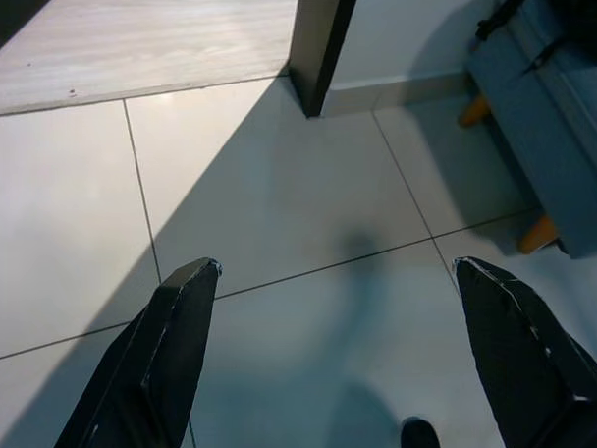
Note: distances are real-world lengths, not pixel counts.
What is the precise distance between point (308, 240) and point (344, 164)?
0.719ft

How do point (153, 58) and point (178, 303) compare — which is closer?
point (178, 303)

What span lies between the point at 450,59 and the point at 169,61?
70.2 centimetres

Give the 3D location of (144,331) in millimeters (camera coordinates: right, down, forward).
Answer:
(-29, 21, 77)

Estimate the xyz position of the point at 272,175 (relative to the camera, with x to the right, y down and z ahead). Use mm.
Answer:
(-60, -112, 928)

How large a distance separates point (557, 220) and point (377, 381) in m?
0.479

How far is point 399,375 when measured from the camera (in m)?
0.799

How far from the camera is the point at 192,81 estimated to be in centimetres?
101.2

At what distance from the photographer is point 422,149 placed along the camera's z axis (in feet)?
3.349

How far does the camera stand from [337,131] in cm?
100.8

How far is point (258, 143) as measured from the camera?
3.145 feet

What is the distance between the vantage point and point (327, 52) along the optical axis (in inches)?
32.42

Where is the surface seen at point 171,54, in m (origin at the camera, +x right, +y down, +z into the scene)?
(-0.330, -0.440, 1.038)

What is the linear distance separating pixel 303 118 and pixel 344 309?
1.600 feet

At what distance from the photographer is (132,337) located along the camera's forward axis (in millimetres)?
76

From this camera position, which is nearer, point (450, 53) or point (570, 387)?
point (570, 387)

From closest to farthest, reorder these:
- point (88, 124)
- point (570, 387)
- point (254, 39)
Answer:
point (570, 387), point (88, 124), point (254, 39)

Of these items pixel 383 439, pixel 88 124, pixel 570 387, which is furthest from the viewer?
pixel 88 124

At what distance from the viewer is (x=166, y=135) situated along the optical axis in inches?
36.92

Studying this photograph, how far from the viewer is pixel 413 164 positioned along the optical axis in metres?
0.996

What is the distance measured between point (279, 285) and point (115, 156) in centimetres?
47.0

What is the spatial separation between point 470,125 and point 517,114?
265mm

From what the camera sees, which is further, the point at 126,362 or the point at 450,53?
the point at 450,53
